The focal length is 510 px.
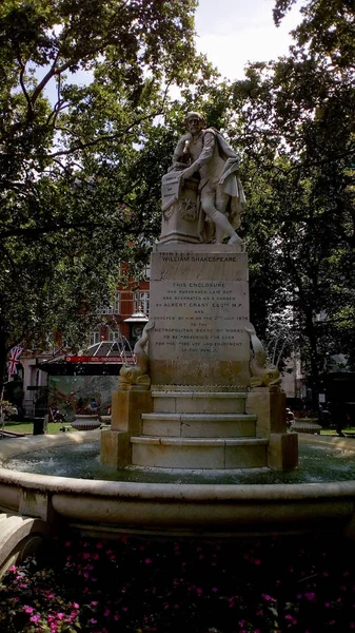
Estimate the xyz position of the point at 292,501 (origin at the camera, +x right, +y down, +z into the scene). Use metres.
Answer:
(0.94, 1.51, 4.16)

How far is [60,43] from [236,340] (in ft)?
33.9

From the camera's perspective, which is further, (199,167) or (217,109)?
(217,109)

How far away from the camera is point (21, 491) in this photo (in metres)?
4.62

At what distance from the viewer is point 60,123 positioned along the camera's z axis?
17.8m

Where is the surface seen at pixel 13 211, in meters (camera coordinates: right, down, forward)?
(-5.20, -3.32, 16.11)

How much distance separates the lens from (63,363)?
26781 mm

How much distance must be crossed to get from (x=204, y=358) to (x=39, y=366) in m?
22.4

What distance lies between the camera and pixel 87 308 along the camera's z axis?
95.2 ft

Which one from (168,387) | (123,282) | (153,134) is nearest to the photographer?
(168,387)

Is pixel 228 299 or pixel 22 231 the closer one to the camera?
pixel 228 299

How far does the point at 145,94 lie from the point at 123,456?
14.0 meters

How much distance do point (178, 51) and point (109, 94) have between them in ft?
9.56

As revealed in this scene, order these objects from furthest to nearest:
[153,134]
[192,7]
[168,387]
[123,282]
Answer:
[123,282], [153,134], [192,7], [168,387]

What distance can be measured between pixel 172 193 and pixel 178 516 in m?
5.54

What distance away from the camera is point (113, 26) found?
547 inches

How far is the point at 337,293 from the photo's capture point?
87.6 ft

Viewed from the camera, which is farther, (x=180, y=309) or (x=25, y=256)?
(x=25, y=256)

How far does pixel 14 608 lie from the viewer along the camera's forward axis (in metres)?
3.21

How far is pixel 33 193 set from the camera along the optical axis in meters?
16.5

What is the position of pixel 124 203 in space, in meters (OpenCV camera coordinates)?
(-1.85, -3.97, 17.83)

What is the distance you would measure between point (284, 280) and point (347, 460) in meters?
21.3

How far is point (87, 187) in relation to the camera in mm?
17734
